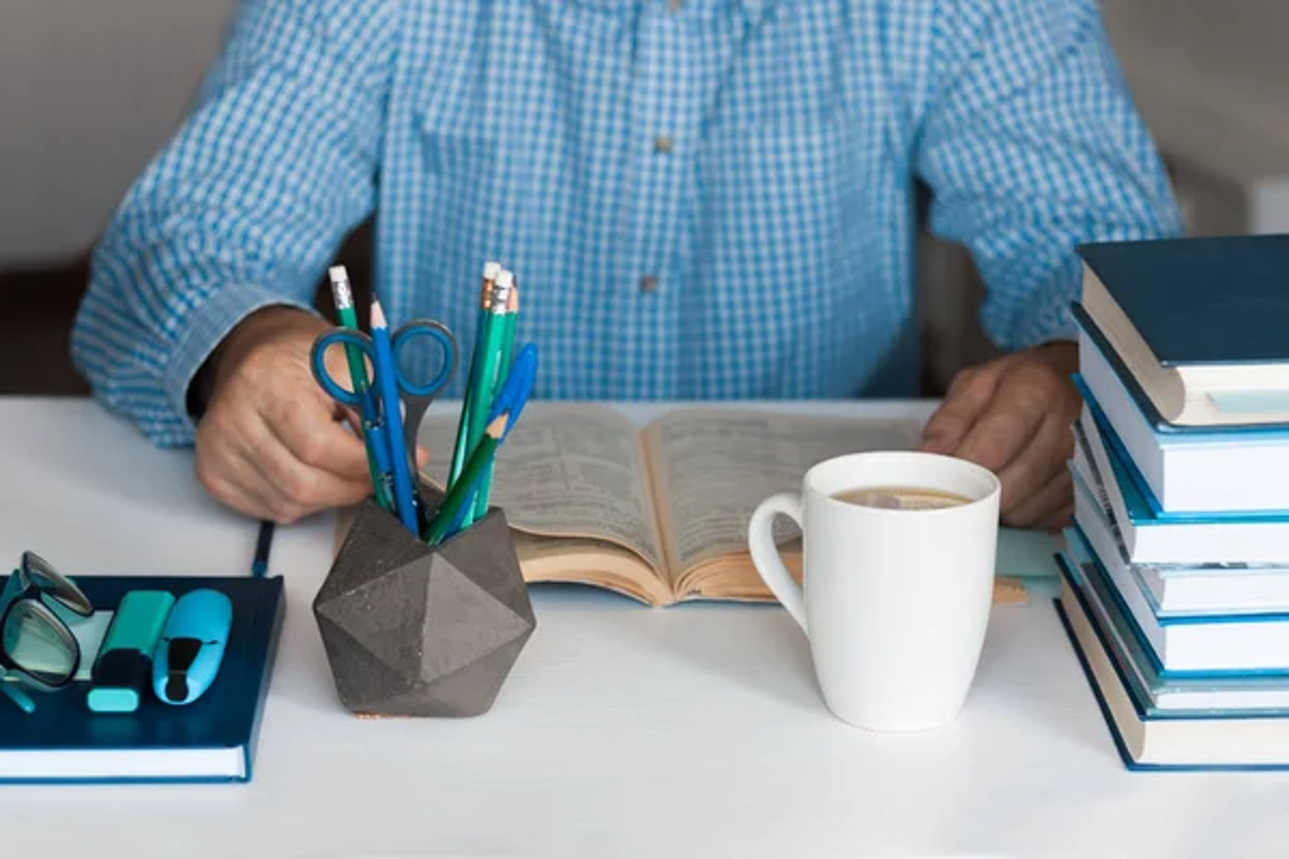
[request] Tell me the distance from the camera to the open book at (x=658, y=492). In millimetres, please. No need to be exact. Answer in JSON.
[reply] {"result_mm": 1336}
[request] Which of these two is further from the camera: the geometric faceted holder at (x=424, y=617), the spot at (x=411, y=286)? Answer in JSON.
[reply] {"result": "spot at (x=411, y=286)"}
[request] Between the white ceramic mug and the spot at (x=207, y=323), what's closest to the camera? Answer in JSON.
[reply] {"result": "white ceramic mug"}
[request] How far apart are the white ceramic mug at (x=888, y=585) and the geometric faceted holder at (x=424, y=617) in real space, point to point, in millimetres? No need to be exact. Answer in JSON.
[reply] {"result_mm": 183}
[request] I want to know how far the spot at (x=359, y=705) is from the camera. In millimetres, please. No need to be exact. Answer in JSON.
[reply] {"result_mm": 1128}
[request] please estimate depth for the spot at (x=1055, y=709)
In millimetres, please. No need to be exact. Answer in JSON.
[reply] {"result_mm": 1147}
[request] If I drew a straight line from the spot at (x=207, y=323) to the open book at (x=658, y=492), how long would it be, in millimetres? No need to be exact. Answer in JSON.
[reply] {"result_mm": 281}
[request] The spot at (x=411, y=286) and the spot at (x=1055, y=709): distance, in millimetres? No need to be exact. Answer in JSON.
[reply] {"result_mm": 798}
